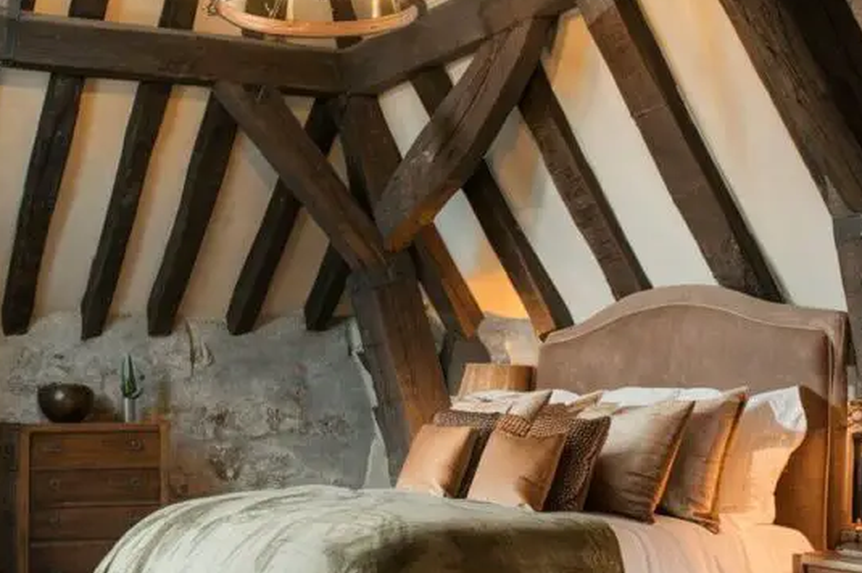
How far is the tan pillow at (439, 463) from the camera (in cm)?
482.4
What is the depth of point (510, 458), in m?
4.45
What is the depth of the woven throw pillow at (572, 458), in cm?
440.6
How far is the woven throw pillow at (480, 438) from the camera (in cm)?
486.3
